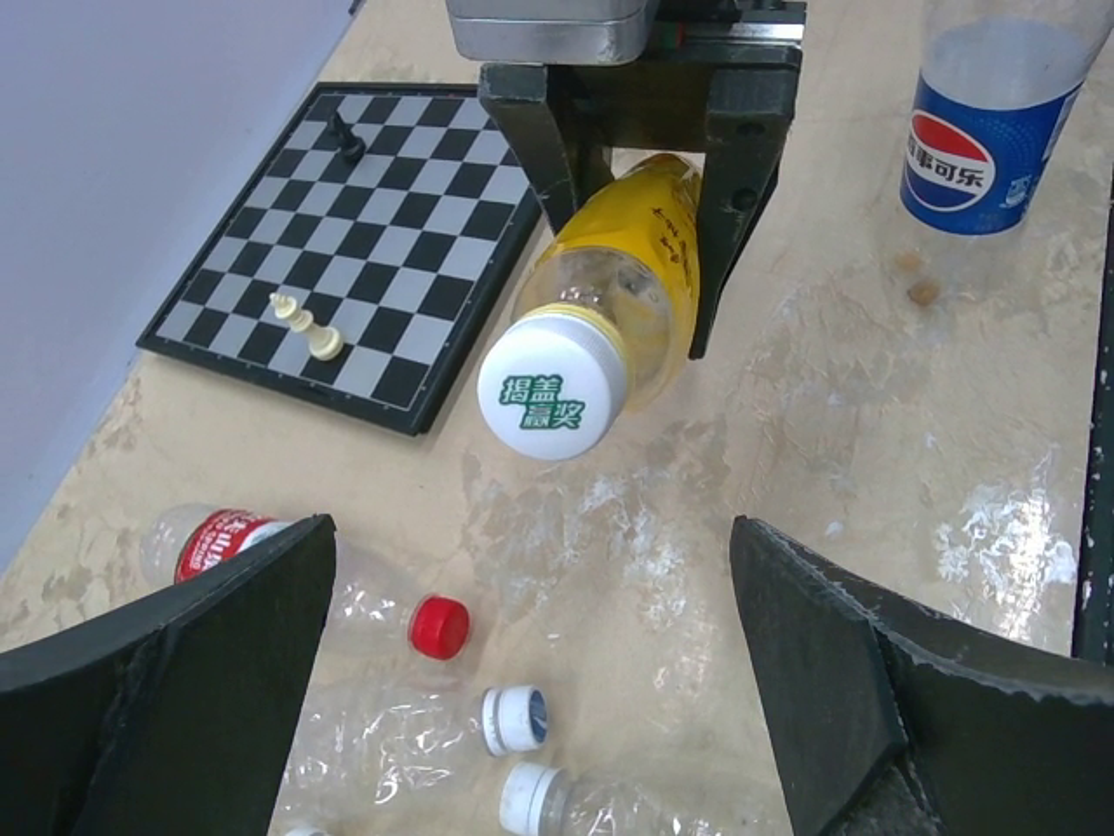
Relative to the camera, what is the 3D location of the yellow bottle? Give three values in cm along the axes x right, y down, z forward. (0.6, -1.8, 14.3)
